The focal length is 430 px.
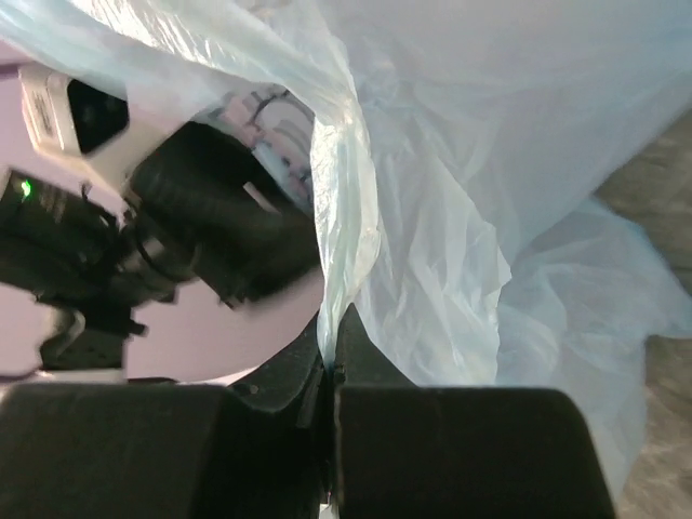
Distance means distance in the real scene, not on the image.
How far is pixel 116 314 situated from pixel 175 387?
1.033 feet

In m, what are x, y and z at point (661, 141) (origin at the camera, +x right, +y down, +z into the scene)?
(0.171, -0.065, 0.234)

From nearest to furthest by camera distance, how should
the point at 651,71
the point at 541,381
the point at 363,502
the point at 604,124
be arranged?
the point at 363,502 → the point at 651,71 → the point at 604,124 → the point at 541,381

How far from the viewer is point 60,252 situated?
253 mm

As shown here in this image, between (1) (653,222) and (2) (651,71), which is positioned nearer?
(2) (651,71)

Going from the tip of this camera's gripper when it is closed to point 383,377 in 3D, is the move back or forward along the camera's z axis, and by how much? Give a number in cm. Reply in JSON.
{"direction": "back", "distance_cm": 6.8}

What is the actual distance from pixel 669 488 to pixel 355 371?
0.923 ft

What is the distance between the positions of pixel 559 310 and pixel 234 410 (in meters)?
0.27

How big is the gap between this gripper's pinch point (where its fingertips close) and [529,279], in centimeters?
17.4

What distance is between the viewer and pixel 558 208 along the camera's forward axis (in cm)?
27.0

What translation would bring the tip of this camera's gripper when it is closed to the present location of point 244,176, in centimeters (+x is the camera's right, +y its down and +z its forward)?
(-5.4, -6.2, 8.2)

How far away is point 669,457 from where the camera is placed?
25.2 centimetres

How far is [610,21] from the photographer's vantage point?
0.734ft

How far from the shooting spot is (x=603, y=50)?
0.23 meters

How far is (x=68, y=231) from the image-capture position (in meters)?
0.25

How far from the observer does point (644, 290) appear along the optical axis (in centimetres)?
24.5

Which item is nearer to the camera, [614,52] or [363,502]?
[363,502]

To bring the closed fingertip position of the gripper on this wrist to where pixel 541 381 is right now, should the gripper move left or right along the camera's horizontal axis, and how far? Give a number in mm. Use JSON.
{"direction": "right", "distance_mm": 124}

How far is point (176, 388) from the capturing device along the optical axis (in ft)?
0.11

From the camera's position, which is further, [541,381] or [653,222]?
[541,381]

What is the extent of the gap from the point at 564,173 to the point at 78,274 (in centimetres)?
31.2

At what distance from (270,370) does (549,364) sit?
235 mm

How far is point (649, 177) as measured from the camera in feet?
0.80

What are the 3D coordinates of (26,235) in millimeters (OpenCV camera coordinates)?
(-184, -12, 237)

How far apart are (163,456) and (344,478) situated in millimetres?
13

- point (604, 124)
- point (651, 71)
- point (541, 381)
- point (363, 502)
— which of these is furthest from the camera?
point (541, 381)

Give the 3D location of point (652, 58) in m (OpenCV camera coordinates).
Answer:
(0.155, -0.103, 0.219)
